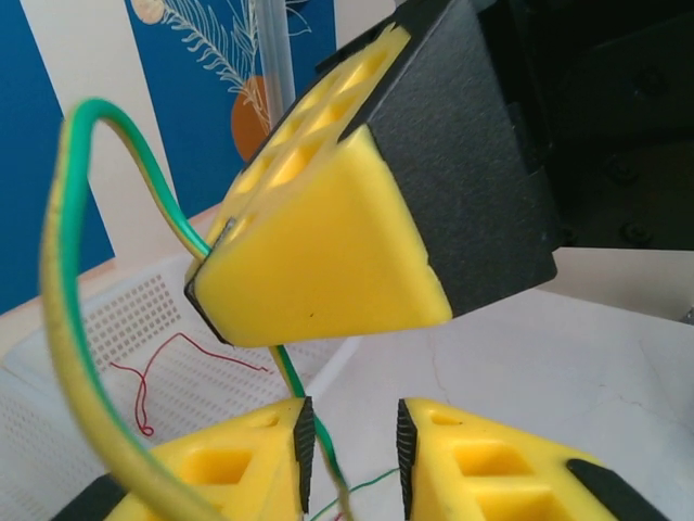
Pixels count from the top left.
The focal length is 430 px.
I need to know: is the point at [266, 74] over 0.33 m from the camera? Yes
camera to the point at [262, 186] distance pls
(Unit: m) 0.078
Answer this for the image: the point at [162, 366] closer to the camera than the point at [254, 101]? Yes
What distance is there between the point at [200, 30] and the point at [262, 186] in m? 0.689
